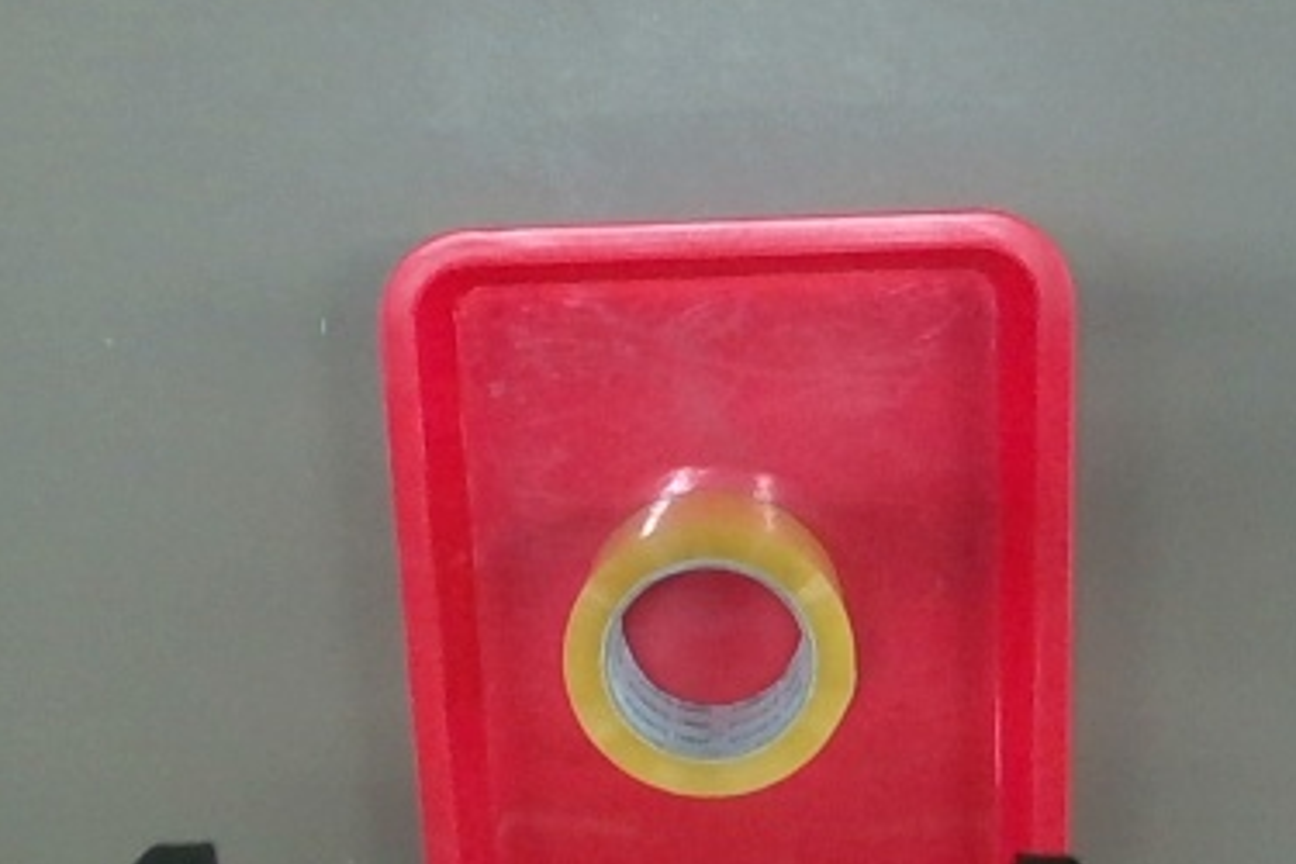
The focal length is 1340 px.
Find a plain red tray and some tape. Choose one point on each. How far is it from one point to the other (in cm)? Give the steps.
Plain red tray: at (872, 361), depth: about 54.0 cm
Tape: at (689, 748), depth: about 52.9 cm
Gap in the image plane: about 17.0 cm
Depth gap = 54.0 - 52.9 = 1.1 cm
Total distance = sqrt(gap in the image plane^2 + depth gap^2) = sqrt(17.0^2 + 1.1^2) = 17.0 cm
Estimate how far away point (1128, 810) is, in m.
0.57
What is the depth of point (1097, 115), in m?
0.52
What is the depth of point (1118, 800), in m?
0.57
